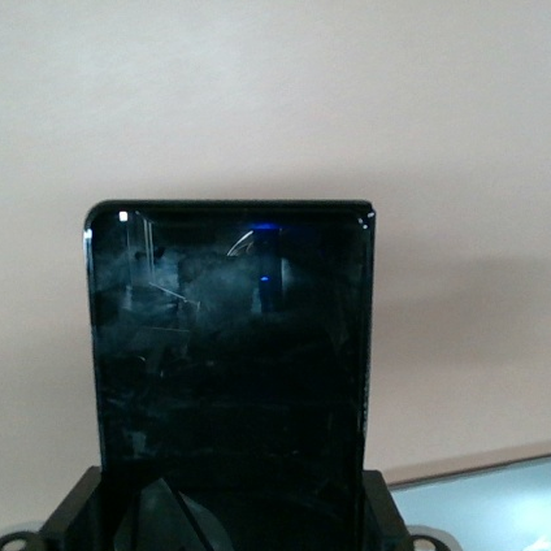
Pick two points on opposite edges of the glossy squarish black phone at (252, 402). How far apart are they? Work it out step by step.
Physical size ≈ 6.8 cm
Edge pixels: (98, 402), (365, 402)
Size in pixels = 365 - 98 = 267 px
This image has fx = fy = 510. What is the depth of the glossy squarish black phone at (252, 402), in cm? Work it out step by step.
Depth = focal length · physical size / size in pixels = 510 · 6.8 / 267 = 13.0 cm
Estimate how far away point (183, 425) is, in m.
0.129
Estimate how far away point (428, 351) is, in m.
0.424
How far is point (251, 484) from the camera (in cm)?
13.1
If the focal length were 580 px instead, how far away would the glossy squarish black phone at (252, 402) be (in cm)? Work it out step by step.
Depth = focal length · physical size / size in pixels = 580 · 6.8 / 267 = 14.8 cm
